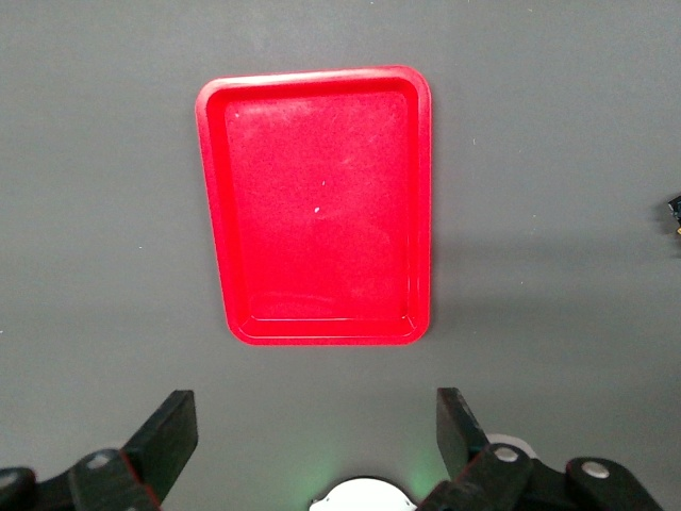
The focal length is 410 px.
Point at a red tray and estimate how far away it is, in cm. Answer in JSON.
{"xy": [317, 157], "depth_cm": 49.7}
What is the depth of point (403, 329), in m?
0.540
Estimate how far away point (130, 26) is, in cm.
46.9
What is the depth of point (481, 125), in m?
0.471
